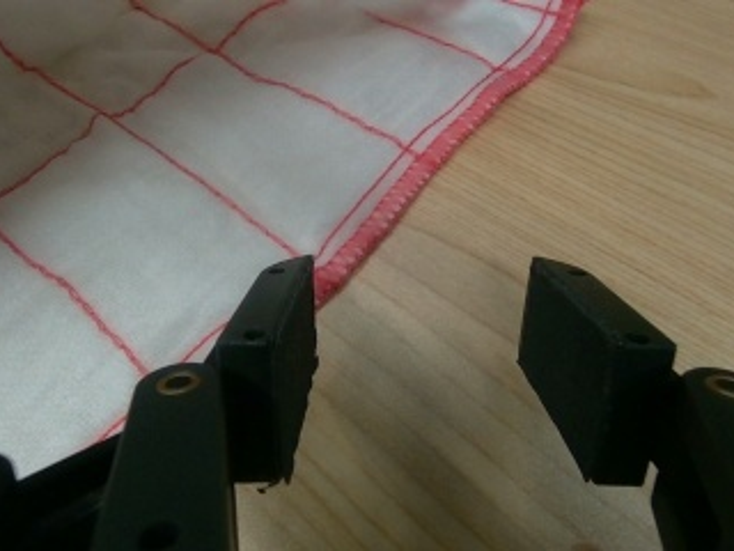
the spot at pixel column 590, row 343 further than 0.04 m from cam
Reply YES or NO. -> YES
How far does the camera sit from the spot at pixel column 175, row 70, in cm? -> 17.1 cm
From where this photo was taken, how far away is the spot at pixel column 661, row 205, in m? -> 0.139 m
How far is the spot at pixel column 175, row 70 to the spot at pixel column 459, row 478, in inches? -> 6.2 in
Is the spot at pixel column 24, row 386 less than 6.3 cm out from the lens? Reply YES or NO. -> NO
